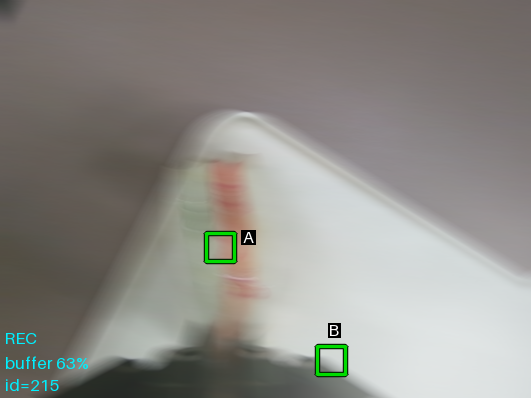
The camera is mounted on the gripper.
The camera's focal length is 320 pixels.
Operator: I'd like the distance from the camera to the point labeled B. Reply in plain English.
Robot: 242 millimetres or so.
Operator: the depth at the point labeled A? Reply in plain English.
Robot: The point labeled A sits about 147 millimetres away.
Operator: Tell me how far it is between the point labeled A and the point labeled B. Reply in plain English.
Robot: 153 millimetres or so.
